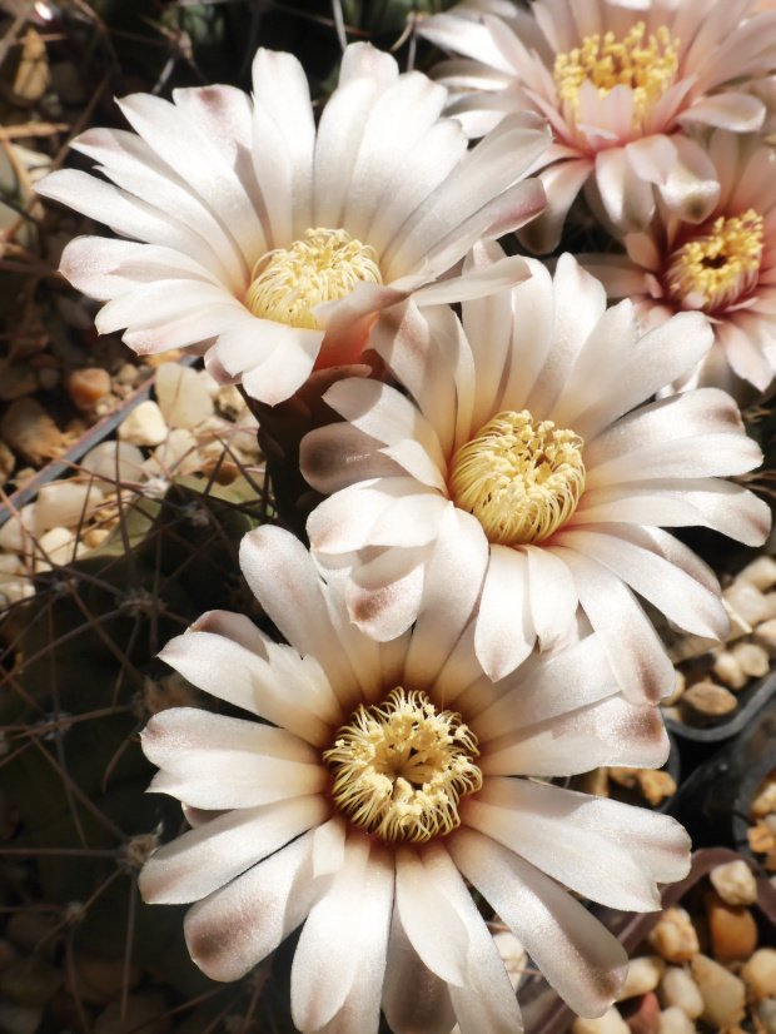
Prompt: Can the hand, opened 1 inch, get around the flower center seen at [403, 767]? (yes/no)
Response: yes

